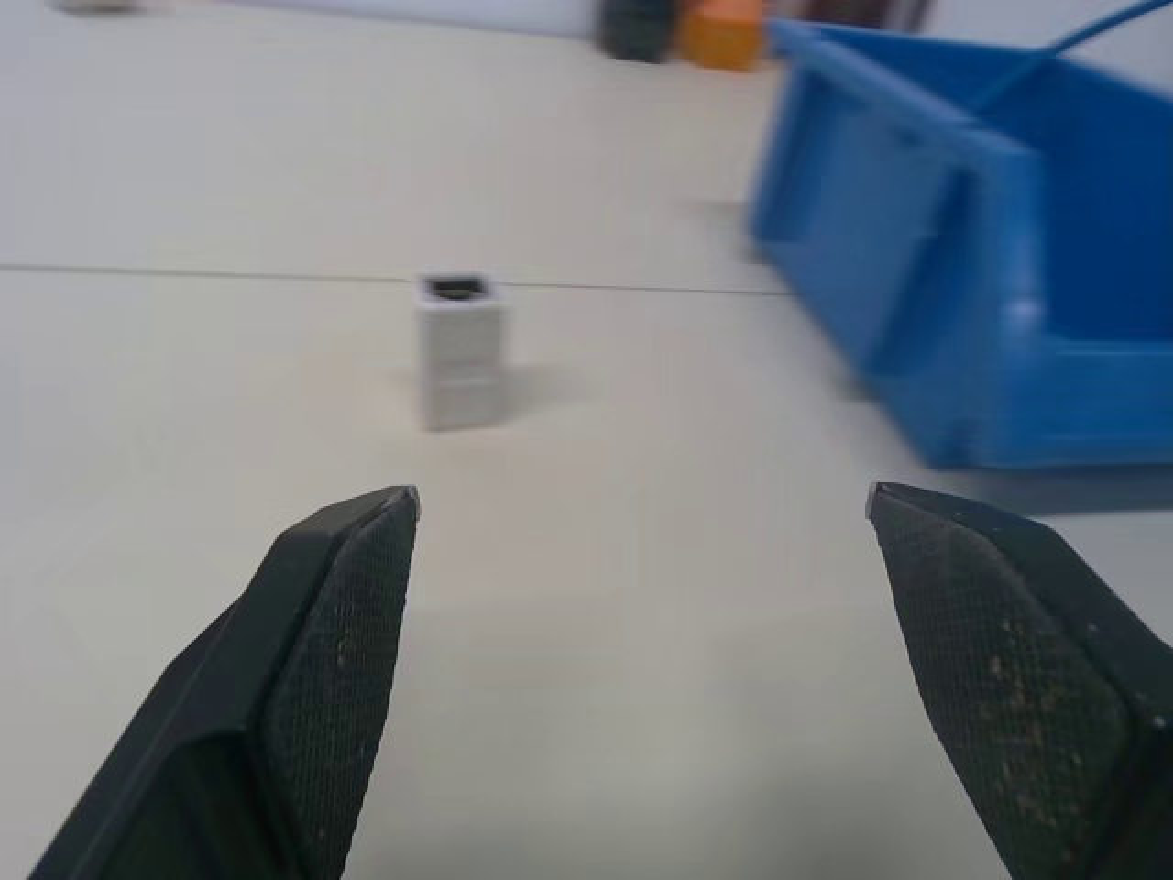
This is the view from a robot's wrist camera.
- How wide is the coupler, so I know how far to open the claw? Tell me briefly.
- The real-world width of the coupler is close to 20 millimetres.
- How long is the coupler? Tell me briefly.
- The estimated length of the coupler is 38 millimetres.
